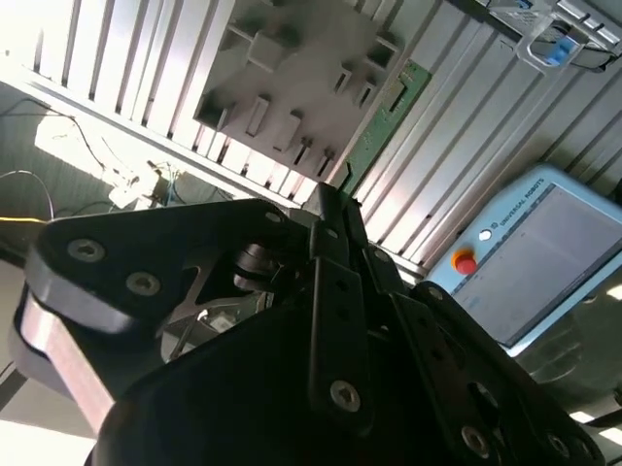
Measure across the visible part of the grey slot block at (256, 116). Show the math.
Real size ≈ 5.6 cm
Edges: (249, 135), (264, 97)
Apparent size = √((264 − 249)² + (135 − 97)²) = 41 px
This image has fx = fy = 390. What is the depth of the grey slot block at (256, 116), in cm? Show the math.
Depth = focal length × real size / apparent size = 390 × 5.6 / 41 = 53.3 cm
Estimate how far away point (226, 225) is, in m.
0.10
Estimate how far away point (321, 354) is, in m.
0.07
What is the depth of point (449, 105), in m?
0.50
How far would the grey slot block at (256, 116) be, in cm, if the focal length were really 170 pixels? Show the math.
Depth = focal length × real size / apparent size = 170 × 5.6 / 41 = 23.2 cm
